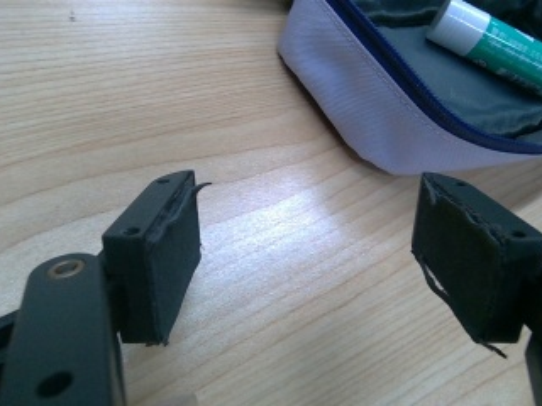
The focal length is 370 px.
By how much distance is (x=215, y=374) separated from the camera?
107mm

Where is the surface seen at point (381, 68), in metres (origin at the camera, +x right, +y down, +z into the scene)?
(0.042, -0.051, 0.136)

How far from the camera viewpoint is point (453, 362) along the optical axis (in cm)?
12.9

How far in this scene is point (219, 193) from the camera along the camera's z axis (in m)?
0.136

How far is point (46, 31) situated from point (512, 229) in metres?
0.175

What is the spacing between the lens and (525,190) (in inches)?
7.51

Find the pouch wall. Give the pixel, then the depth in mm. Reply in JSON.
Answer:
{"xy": [366, 102], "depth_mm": 146}

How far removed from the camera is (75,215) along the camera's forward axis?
11.8 centimetres

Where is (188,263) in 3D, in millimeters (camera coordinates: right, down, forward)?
(-21, 15, 94)

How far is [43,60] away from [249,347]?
0.131 meters

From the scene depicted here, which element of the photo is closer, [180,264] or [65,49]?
[180,264]

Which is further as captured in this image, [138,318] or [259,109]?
[259,109]

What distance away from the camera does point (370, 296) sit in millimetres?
133

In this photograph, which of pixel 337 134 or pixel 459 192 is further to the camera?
pixel 337 134

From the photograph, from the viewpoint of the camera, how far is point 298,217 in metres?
0.141

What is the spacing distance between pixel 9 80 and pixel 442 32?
0.217 metres

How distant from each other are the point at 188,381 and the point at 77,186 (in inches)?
2.79

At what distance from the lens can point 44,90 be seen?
0.137 m
